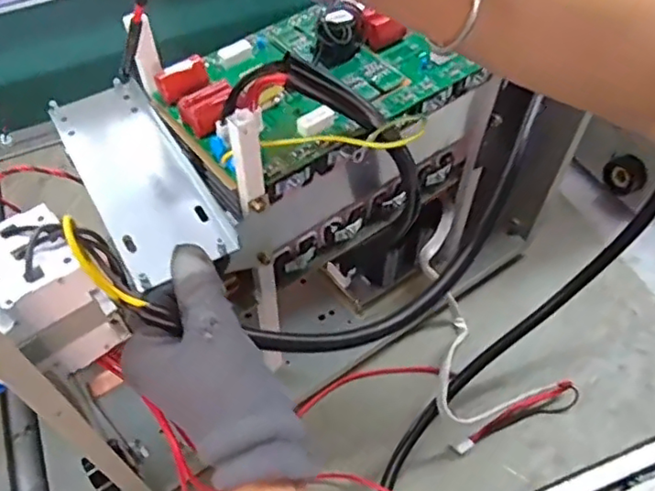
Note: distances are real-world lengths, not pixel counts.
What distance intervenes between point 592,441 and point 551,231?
0.25 metres

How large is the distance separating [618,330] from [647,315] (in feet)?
0.12

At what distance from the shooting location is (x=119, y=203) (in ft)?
1.15

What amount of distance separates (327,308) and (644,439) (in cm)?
29.5

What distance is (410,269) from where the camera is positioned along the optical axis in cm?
56.9

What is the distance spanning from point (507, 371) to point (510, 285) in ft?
0.41

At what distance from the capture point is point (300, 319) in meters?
0.56

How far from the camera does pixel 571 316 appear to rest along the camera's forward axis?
57.7 cm

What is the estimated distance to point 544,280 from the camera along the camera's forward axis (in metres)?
0.63

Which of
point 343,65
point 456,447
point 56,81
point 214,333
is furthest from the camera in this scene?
point 56,81

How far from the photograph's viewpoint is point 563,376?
0.54 meters

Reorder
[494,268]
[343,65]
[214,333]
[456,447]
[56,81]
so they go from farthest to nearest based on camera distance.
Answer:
[56,81] → [494,268] → [456,447] → [343,65] → [214,333]

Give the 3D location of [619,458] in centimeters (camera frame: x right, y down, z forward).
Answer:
(24.6, 18.1, 50.5)

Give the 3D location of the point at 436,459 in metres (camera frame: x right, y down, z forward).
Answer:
(0.092, 0.184, 0.497)

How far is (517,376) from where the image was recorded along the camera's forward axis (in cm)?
54.0

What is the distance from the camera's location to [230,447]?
0.932 feet

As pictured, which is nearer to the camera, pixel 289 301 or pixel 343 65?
pixel 343 65

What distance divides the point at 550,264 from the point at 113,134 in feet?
1.53

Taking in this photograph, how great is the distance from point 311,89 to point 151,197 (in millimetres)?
117

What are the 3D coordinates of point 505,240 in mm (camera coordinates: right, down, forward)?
(183, -4, 629)

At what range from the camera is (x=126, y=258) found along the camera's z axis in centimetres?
32.6

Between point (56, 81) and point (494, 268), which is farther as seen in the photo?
point (56, 81)

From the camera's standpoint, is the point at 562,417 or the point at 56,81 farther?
the point at 56,81
